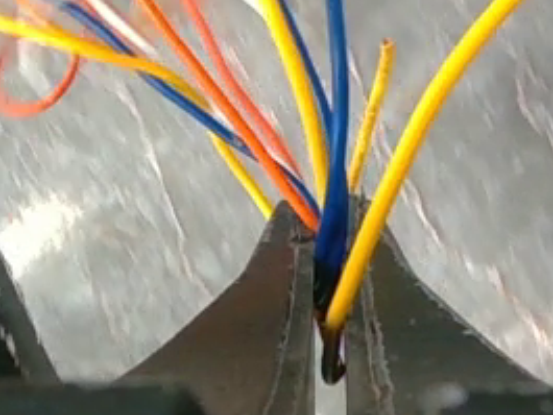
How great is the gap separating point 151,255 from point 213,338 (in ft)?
0.640

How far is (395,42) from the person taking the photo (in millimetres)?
238

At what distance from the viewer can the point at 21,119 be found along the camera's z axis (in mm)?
302

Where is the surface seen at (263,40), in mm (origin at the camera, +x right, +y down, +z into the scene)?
(-3, -48, 255)

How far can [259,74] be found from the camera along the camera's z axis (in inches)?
10.13

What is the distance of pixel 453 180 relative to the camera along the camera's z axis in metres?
0.235

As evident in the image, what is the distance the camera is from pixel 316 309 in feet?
0.329

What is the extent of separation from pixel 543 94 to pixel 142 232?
5.11 inches

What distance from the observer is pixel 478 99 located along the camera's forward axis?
22.9cm

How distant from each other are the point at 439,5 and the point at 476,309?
0.080m

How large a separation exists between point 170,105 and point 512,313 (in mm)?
117

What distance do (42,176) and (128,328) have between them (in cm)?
5.7

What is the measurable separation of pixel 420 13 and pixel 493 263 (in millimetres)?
68

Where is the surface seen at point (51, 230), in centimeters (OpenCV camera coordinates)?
(-7.3, 0.7, 30.1)

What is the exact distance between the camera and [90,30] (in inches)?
11.20

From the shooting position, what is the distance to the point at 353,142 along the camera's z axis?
0.806 ft

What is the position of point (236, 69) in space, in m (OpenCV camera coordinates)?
(-0.011, -0.040, 0.261)

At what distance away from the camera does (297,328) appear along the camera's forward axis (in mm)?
93
